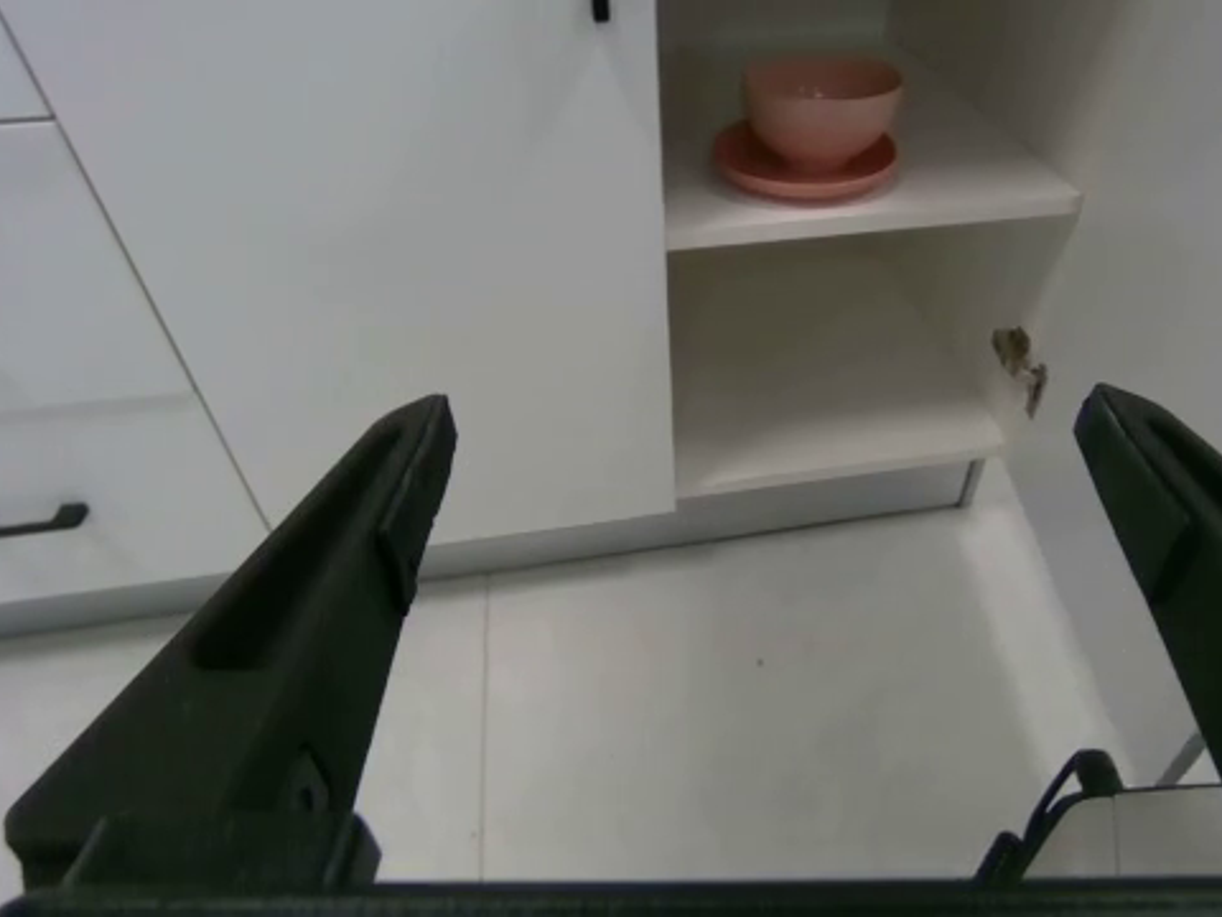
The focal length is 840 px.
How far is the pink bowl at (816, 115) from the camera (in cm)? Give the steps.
Actual size ≈ 11.9 cm
Opposite edges: (749, 115), (892, 115)
Size in the image = 892 - 749 = 143 px
Depth = focal length × actual size / size in the image = 840 × 11.9 / 143 = 69.9 cm
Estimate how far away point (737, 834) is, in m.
0.704
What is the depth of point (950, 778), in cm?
74.3
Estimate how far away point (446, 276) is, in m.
0.624
